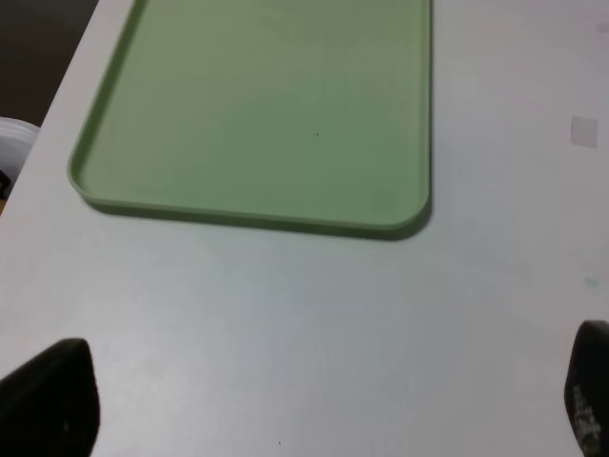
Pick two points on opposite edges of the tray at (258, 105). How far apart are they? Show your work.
Actual span: about 26.8 cm
Edge pixels: (90, 116), (431, 119)
Span in the image = sqrt((431 - 90)^2 + (119 - 116)^2) = 341 px
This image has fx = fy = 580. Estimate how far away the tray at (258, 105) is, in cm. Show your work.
Distance from the camera = focal length * actual span / span in the image = 580 * 26.8 / 341 = 45.6 cm
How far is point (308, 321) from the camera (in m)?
0.375
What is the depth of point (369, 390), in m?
0.352
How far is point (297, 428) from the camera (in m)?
0.340
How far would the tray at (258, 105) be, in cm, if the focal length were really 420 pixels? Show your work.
Distance from the camera = focal length * actual span / span in the image = 420 * 26.8 / 341 = 33.0 cm
